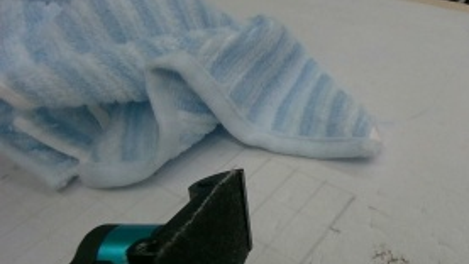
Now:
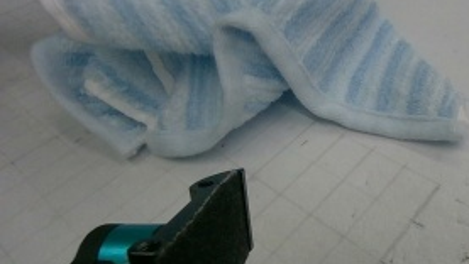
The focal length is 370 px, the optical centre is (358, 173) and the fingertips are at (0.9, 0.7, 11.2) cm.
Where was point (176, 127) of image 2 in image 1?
[112, 159]
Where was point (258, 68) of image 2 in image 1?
[191, 104]
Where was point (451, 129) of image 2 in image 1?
[363, 146]
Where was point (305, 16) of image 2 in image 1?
[230, 56]
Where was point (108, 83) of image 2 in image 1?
[38, 120]
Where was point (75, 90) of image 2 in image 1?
[3, 127]
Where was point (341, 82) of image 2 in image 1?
[268, 113]
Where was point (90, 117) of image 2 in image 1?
[19, 152]
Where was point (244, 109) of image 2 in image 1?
[180, 140]
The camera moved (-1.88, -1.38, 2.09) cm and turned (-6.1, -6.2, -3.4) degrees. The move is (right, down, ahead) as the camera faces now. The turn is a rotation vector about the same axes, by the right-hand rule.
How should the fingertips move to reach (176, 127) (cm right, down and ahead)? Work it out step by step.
Same point in image 1: (112, 159)
Lens distortion: small
With the camera's turn undone = (112, 159) rotated by (6.1, 6.2, 3.4) degrees = (166, 109)
Shift in y = 109 - 127 = -18 px
Pixels from centre = 109 - 173 = -64 px
Depth = (focal length · move down - pixels from centre · move ahead) / shift = (370 · (-1.38) - (-64) · 2.09) / (-18) = (-510.6 - (-133.76)) / (-18) = -376.84 / (-18) = 20.9 cm
Right of the camera = (x - centre x) · depth / focal length = (176 - 358) · 20.9 / 370 = -10.3 cm
Down from the camera = (y - centre y) · depth / focal length = (127 - 173) · 20.9 / 370 = -2.6 cm
From the fingertips = (right, down, depth) - fingertips = (-10.3, -2.6, 20.9) - (0.9, 0.7, 11.2) = (-11.2, -3.3, 9.7) cm
Would closing now pinch that exact spot? no
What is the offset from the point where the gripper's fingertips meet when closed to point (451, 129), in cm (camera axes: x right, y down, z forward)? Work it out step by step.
Same point in image 1: (363, 146)
Lens distortion: small
With the camera's turn undone = (363, 146) rotated by (6.1, 6.2, 3.4) degrees = (406, 107)
Shift in x = 406 - 451 = -45 px
Pixels from centre = 406 - 358 = 48 px
Depth = (focal length · move right - pixels from centre · move ahead) / shift = (370 · (-1.88) - 48 · 2.09) / (-45) = (-695.6 - 100.32) / (-45) = -795.92 / (-45) = 17.7 cm
Right of the camera = (x - centre x) · depth / focal length = (451 - 358) · 17.7 / 370 = 4.4 cm
Down from the camera = (y - centre y) · depth / focal length = (129 - 173) · 17.7 / 370 = -2.1 cm
From the fingertips = (right, down, depth) - fingertips = (4.4, -2.1, 17.7) - (0.9, 0.7, 11.2) = (3.5, -2.8, 6.5) cm
Would closing now pinch that exact spot? no
